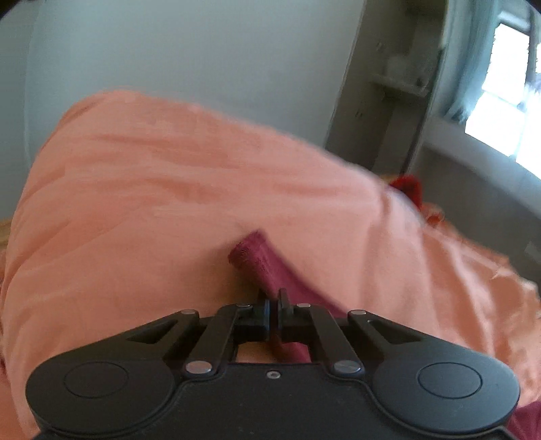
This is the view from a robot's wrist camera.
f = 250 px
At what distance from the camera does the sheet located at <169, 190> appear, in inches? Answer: 8.0
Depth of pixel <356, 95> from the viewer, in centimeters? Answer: 147.0
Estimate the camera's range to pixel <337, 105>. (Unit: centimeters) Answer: 143.8
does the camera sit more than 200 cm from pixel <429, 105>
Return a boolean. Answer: false
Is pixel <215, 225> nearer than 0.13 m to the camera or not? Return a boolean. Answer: false
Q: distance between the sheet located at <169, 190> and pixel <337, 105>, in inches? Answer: 60.6
